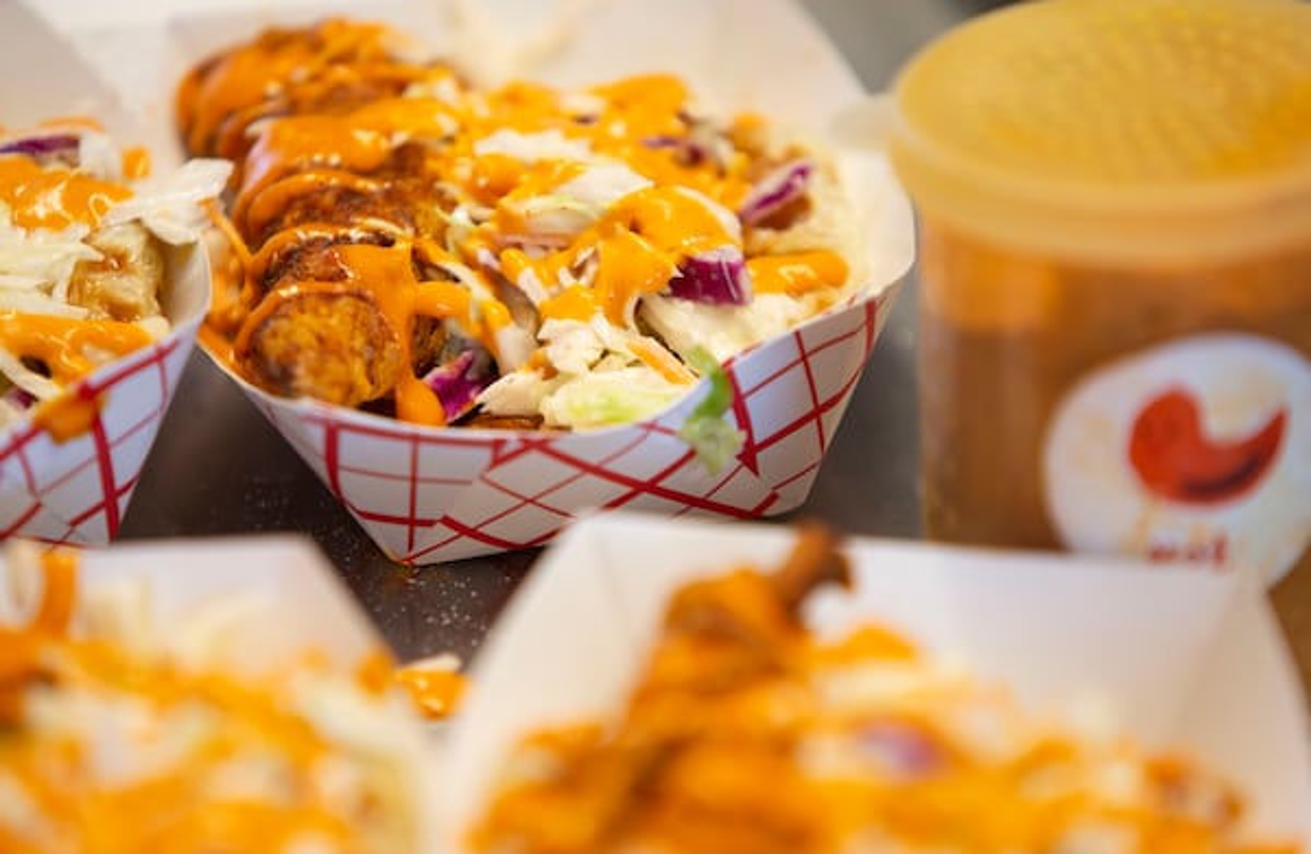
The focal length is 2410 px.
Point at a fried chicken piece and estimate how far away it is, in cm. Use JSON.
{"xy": [322, 346], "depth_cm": 48.8}
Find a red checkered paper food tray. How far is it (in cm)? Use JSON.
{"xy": [588, 466], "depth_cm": 47.9}
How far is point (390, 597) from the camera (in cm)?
50.0
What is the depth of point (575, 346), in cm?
50.8
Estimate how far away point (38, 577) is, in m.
0.381
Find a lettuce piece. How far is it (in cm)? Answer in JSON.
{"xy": [713, 416], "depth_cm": 48.2}
